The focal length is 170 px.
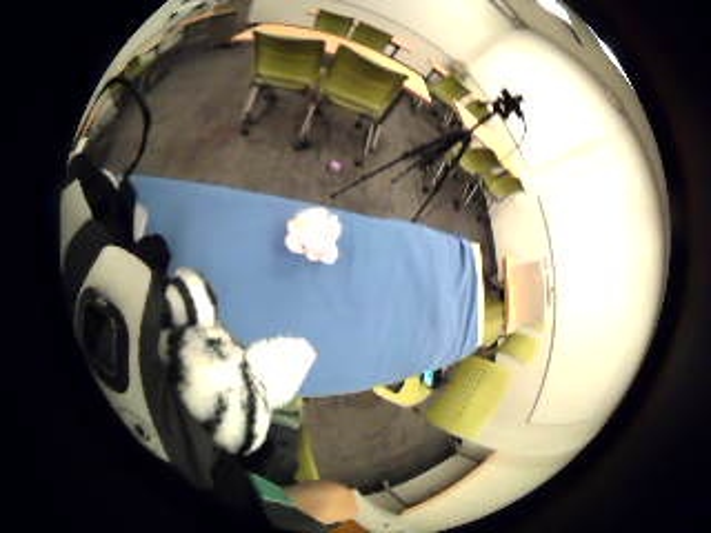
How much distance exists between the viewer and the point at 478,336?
584 mm

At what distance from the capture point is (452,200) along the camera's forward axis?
1919 millimetres

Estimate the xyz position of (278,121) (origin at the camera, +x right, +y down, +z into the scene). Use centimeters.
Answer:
(-79.4, -131.5, 121.4)

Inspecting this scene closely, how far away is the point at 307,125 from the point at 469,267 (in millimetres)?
1502

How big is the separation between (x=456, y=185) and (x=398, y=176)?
44.41 inches

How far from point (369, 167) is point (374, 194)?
0.30 m

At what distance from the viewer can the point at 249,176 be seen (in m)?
1.04

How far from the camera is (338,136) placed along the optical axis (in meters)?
1.44

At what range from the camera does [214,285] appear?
10.43 inches

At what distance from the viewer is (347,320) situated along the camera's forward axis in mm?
371

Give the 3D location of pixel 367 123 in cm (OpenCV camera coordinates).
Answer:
(7.8, -156.7, 162.5)

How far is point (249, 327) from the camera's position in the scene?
28.1 cm

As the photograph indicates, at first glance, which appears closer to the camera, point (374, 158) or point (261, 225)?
point (261, 225)

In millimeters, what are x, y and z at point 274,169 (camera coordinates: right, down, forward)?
(-681, -684, 1130)

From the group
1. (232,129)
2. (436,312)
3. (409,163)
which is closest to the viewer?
(436,312)

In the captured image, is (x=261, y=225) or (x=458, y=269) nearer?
(x=261, y=225)

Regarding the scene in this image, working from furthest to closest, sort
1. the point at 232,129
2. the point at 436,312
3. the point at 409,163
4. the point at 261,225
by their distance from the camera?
the point at 409,163, the point at 232,129, the point at 436,312, the point at 261,225

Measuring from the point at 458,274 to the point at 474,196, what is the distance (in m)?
2.38

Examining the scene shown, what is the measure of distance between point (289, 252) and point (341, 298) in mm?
155

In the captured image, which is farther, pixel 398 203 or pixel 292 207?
pixel 398 203

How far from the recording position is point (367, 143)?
137.5cm

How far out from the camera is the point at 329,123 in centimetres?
143.3

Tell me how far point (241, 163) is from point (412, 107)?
2.89 metres
